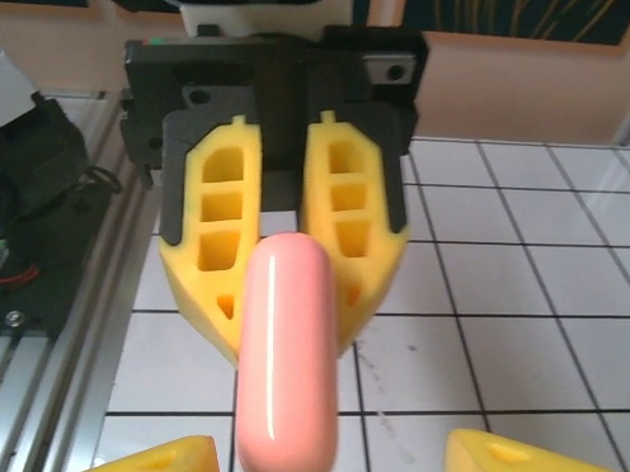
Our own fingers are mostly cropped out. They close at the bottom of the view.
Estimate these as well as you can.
The side offset from the fingertips to the case works out to 9mm to the left.
Looking down the gripper's axis, the fingertips are behind the case by 11mm.
